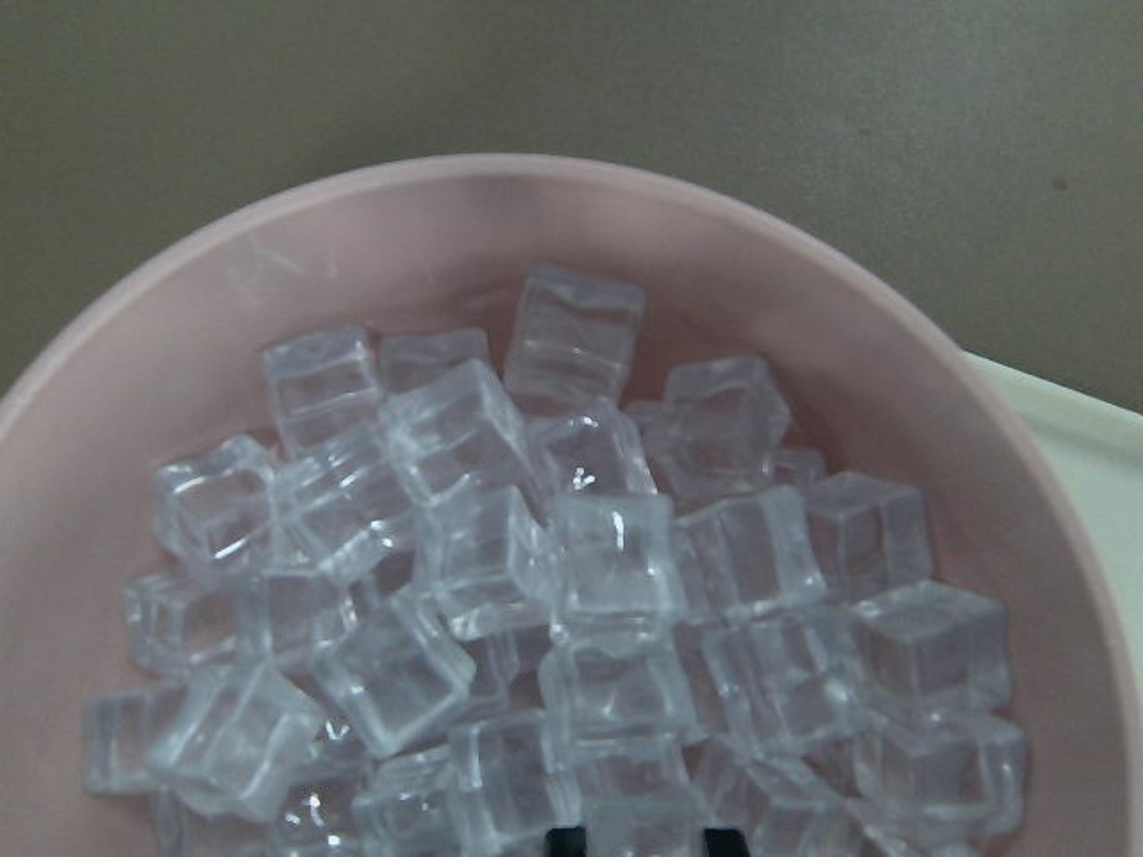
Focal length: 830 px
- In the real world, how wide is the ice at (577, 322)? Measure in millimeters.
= 25
